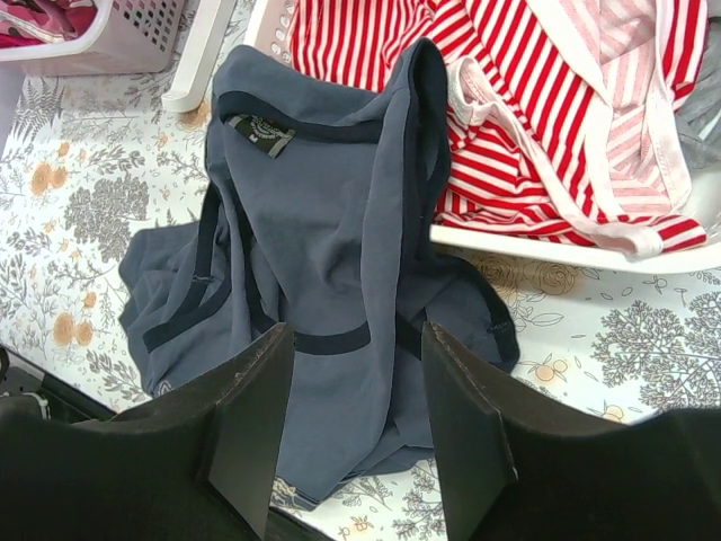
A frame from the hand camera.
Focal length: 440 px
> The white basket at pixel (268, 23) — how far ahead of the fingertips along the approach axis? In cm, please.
29.1 cm
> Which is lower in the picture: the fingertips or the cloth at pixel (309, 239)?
The fingertips
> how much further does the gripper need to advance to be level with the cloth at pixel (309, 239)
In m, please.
0.140 m
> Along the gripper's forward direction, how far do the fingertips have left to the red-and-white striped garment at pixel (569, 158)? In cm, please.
13.1 cm
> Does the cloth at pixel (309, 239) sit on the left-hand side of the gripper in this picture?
Yes
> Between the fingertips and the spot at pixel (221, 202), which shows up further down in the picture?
The fingertips
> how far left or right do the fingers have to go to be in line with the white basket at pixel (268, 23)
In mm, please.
72 mm to the left
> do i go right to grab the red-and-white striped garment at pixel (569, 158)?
Yes
